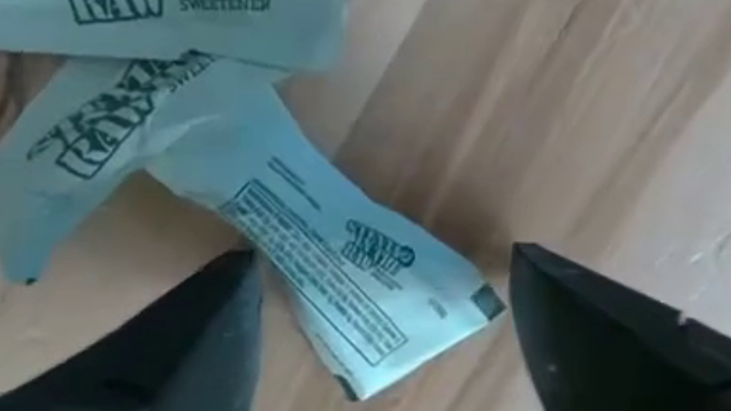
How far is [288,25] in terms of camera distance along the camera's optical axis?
9.7cm

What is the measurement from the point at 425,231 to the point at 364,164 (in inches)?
0.65

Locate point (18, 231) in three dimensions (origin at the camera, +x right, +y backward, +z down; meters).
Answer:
(-0.054, -0.094, 0.004)

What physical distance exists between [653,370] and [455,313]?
4.0 cm

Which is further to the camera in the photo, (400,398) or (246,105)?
(400,398)

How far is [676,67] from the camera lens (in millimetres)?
112

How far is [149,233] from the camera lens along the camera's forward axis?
0.10 metres

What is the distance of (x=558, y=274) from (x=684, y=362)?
2.7 centimetres

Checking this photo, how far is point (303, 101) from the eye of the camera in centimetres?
10.3

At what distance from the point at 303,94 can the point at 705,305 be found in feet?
0.29

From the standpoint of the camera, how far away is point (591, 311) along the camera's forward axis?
3.20 inches

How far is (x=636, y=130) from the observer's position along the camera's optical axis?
0.11m

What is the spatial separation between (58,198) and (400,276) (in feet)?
0.18

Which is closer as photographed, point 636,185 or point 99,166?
point 99,166

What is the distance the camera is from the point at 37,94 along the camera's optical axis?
9.5 centimetres

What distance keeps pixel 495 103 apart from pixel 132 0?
63mm

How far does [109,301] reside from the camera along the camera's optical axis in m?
0.11

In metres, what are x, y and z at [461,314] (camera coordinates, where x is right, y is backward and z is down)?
(0.016, -0.106, 0.018)

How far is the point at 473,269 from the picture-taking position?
10.8 centimetres

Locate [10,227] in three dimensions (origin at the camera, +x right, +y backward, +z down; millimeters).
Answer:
(-56, -94, 3)
